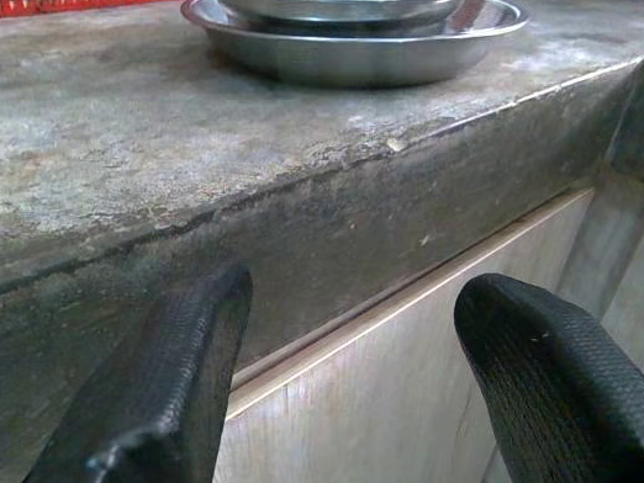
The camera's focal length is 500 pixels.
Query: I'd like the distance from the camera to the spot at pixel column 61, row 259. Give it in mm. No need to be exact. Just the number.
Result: 130
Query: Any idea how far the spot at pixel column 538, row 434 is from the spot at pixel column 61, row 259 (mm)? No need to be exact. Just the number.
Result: 118
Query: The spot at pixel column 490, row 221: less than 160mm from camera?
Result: No
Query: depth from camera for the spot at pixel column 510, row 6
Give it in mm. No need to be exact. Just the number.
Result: 284
